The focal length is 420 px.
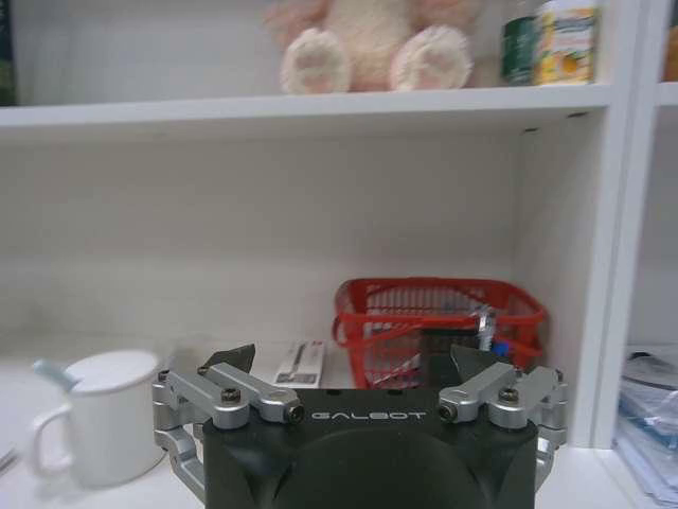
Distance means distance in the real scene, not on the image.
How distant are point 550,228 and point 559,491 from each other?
0.272m

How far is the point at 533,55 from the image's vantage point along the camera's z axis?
43.0 centimetres

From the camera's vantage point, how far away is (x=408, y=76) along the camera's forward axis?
395 millimetres

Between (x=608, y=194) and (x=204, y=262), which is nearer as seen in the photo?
(x=608, y=194)

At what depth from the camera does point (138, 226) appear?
68.6 cm

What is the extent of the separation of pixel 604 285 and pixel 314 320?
1.367 feet

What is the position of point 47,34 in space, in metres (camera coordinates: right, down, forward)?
(-0.448, -0.349, 0.643)

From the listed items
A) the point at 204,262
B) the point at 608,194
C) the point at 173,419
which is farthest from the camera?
the point at 204,262

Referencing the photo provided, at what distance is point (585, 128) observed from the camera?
1.293 feet

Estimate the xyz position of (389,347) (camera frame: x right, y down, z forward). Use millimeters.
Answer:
(64, 104, 482)

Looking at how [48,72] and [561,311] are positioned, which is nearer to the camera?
[561,311]

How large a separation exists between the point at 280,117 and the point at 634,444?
1.514ft

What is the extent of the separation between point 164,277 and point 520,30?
2.011ft

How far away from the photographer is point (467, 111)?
14.99 inches

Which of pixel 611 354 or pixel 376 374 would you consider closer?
pixel 611 354

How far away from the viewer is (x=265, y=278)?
2.214 feet

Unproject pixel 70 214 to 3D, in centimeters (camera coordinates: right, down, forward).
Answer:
(-44.7, -7.3, 69.9)

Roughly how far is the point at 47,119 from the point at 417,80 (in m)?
0.373

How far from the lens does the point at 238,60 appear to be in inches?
24.12

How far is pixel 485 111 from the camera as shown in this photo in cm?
37.6

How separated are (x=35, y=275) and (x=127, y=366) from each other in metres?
0.477

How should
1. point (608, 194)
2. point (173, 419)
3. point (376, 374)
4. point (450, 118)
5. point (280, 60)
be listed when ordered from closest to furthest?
point (173, 419) → point (608, 194) → point (450, 118) → point (376, 374) → point (280, 60)

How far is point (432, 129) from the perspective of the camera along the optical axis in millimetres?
512
